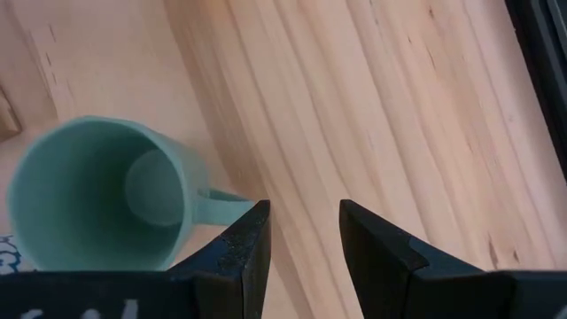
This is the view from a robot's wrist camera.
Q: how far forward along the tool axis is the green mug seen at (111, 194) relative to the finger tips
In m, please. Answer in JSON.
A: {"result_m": 0.090}
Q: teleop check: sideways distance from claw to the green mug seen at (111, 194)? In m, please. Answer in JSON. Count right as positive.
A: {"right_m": -0.134}
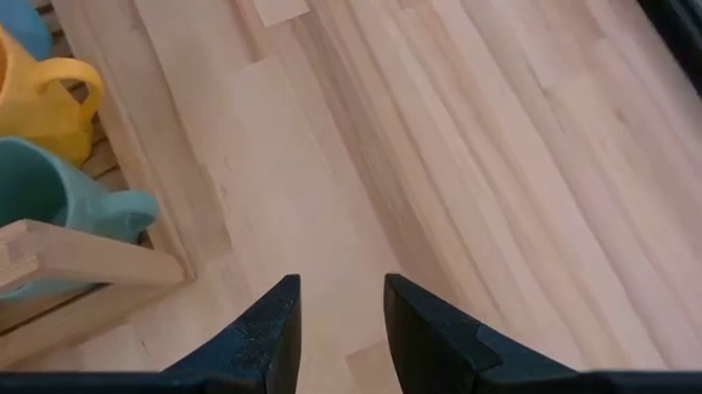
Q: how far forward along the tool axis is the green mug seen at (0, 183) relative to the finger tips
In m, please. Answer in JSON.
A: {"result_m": 0.128}
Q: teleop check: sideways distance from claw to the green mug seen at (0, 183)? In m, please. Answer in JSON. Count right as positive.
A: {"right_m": -0.193}
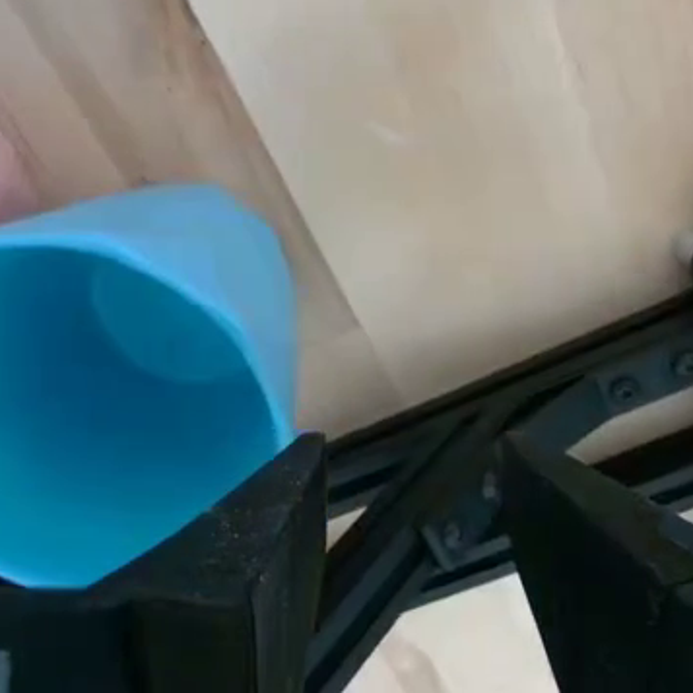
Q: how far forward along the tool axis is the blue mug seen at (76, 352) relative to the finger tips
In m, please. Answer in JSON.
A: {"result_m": 0.095}
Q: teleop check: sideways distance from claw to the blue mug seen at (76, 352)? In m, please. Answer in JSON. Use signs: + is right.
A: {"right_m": -0.103}
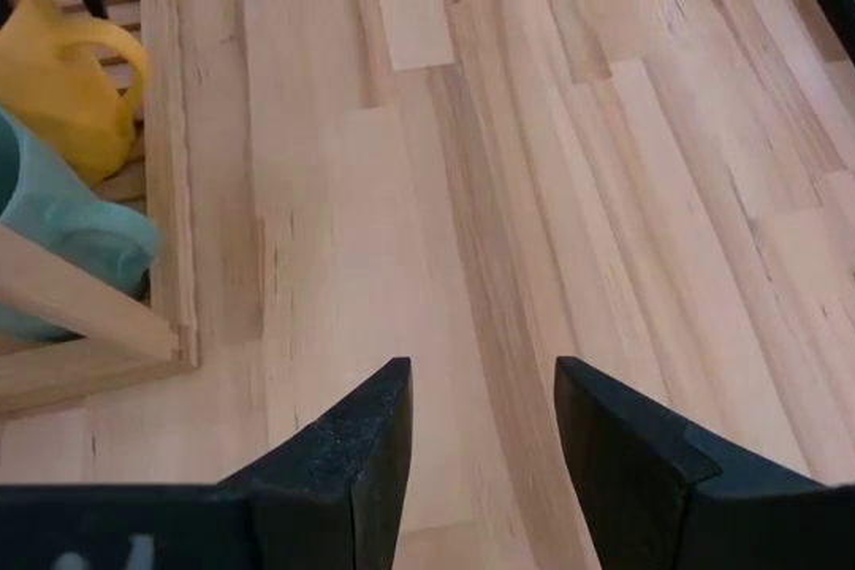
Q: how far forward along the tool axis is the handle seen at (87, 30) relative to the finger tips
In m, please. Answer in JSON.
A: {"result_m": 0.161}
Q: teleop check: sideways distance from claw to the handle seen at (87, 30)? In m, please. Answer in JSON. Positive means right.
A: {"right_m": -0.171}
